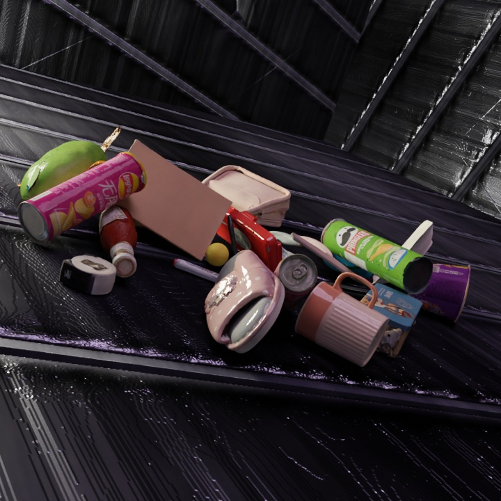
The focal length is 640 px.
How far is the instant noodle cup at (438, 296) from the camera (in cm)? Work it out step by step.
Edges: (467, 265), (445, 318)
Real size across the line of sight ≈ 10.8 cm
Apparent size = √((467 − 445)² + (318 − 265)²) = 57 px
Depth = focal length × real size / apparent size = 640 × 10.8 / 57 = 121.3 cm
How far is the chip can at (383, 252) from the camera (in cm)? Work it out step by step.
Edges: (326, 224), (431, 277)
Real size across the line of sight ≈ 21.6 cm
Apparent size = √((431 − 326)² + (277 − 224)²) = 118 px
Depth = focal length × real size / apparent size = 640 × 21.6 / 118 = 117.2 cm
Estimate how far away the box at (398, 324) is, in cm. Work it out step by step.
Edges: (391, 287), (391, 357)
Real size across the line of sight ≈ 11.3 cm
Apparent size = 357 − 287 = 70 px
Depth = focal length × real size / apparent size = 640 × 11.3 / 70 = 103.3 cm
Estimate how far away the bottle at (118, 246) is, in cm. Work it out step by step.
Edges: (112, 206), (126, 278)
Real size across the line of sight ≈ 11.2 cm
Apparent size = √((126 − 112)² + (278 − 206)²) = 73 px
Depth = focal length × real size / apparent size = 640 × 11.2 / 73 = 98.2 cm
